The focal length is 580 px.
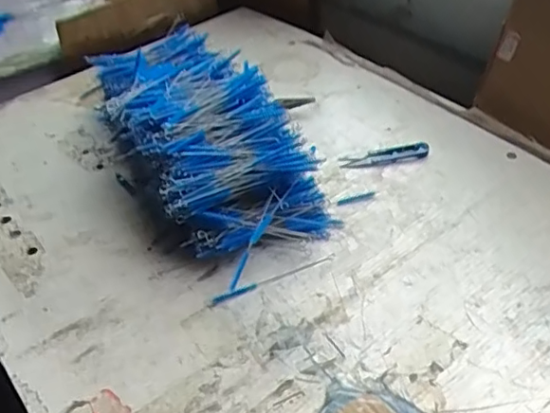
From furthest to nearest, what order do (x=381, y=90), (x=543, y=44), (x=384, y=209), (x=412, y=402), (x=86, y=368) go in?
1. (x=381, y=90)
2. (x=543, y=44)
3. (x=384, y=209)
4. (x=86, y=368)
5. (x=412, y=402)

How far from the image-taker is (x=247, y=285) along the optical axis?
0.555m

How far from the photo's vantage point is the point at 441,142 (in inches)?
27.95

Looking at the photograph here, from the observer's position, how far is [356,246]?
1.923ft

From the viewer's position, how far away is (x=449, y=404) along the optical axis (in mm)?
459

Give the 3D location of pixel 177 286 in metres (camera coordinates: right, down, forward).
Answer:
(-0.094, 0.077, 0.562)

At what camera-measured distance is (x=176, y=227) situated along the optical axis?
566 millimetres

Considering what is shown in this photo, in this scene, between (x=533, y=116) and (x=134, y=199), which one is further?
(x=533, y=116)

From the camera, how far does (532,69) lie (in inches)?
28.48

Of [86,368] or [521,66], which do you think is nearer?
[86,368]

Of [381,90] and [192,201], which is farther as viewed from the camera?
[381,90]

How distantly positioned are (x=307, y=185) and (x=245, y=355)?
192 mm

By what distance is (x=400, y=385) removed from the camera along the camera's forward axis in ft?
1.549

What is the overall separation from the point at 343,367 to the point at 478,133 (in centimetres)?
38.1

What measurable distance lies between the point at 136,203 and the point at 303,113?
252 millimetres

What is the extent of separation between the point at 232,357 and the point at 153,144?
0.748 feet

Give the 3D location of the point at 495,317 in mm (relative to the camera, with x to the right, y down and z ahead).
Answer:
(195, 99, 517)

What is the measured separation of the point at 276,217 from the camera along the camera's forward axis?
0.571m

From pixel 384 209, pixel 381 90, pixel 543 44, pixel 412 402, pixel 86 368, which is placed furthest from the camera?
pixel 381 90

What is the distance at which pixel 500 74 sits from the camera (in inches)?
29.56

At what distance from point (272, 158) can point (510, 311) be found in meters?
0.261

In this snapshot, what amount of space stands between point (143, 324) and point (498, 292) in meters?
0.326

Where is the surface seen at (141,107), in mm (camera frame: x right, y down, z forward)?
(-139, -104, 610)
